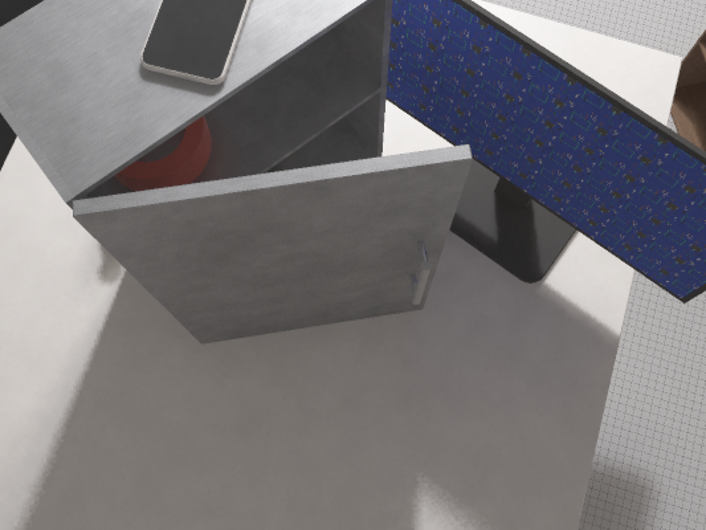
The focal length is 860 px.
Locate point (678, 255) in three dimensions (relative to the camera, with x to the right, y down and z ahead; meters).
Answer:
(0.414, -0.012, 1.084)

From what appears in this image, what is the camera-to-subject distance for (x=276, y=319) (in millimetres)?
1199

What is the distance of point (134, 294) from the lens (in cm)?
130.2

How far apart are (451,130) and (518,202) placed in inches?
6.66

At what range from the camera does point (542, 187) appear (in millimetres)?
1179

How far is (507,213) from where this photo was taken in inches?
51.98

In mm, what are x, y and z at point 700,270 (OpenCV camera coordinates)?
(441, 8, 1082)

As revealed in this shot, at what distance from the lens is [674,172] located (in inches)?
36.61

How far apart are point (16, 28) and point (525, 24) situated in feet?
2.978

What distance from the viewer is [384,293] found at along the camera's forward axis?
1147 mm

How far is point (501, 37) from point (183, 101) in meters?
0.383

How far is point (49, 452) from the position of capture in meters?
1.245

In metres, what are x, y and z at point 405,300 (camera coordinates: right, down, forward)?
(0.074, 0.049, 1.208)

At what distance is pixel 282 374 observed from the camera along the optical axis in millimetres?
1270

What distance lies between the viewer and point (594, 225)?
117.4 cm

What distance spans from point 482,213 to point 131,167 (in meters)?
0.616
